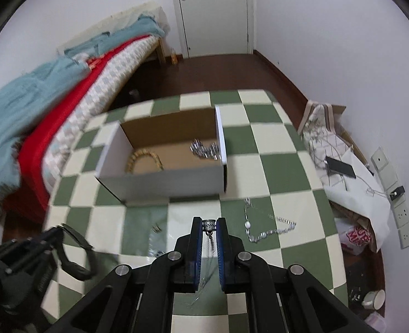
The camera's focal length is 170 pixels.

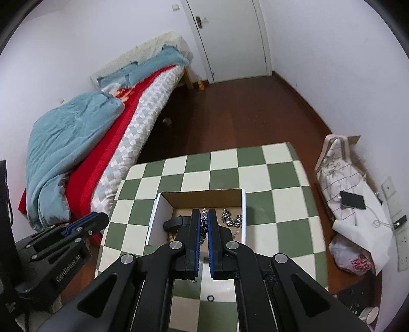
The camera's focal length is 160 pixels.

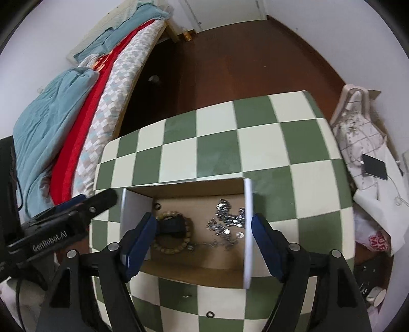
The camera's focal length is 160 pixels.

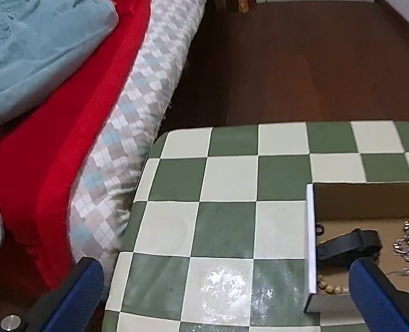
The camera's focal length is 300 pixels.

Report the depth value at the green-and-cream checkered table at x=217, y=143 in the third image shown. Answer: around 0.265m
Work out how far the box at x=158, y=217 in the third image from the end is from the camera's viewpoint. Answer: around 0.308m
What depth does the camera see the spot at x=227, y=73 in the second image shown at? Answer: around 1.853m
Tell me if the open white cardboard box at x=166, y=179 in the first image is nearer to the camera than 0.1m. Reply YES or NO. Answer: NO
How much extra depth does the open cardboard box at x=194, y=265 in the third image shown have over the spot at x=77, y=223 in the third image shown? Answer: around 0.136m
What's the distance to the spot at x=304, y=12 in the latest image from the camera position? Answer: around 1.761m
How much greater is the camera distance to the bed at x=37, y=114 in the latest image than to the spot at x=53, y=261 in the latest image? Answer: around 0.132m
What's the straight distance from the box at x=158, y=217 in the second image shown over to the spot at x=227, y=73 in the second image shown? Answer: around 2.173m
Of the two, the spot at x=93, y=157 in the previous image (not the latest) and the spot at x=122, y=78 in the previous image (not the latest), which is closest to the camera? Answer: the spot at x=93, y=157 in the previous image (not the latest)
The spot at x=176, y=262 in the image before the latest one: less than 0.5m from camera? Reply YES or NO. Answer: YES
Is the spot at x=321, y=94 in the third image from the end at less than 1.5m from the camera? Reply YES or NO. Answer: YES
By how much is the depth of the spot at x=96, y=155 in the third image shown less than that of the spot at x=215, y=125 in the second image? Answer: 0.867m
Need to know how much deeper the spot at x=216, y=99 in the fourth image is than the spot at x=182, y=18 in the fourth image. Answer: around 0.383m
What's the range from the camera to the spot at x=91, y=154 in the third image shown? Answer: around 0.419m
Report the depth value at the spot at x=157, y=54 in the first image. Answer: around 1.814m
